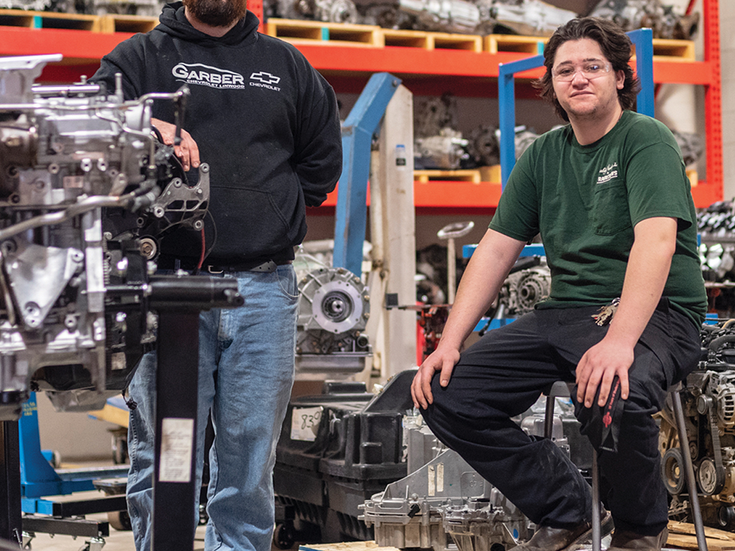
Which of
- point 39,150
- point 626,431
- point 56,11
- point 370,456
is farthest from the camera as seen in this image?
point 56,11

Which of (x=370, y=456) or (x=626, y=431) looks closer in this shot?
(x=626, y=431)

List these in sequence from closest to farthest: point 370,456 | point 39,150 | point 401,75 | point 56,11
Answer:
point 39,150
point 370,456
point 56,11
point 401,75

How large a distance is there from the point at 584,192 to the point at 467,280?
427 mm

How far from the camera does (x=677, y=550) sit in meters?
3.63

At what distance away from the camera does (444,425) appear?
3453 mm

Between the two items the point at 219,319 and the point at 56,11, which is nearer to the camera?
the point at 219,319

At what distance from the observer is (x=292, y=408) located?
5.02 metres

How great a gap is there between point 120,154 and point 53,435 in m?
6.02

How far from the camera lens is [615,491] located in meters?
3.33

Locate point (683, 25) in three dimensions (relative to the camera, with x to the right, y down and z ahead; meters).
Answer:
(2.35, -1.86, 9.35)

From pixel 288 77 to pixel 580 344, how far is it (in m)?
1.06

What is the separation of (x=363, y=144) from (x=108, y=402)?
1771mm

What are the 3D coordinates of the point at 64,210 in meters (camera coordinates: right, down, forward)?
(-0.61, -0.13, 2.58)

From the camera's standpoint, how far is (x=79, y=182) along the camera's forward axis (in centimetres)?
263

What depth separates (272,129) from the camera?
3.41 m

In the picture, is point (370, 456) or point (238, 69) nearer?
point (238, 69)

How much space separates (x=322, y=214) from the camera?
9066mm

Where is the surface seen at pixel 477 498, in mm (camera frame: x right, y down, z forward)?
(351, 710, 4074)

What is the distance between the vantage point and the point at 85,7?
7.86 metres

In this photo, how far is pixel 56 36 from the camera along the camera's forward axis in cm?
748

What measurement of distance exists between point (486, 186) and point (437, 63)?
89cm

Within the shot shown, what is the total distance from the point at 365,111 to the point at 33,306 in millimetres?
3924
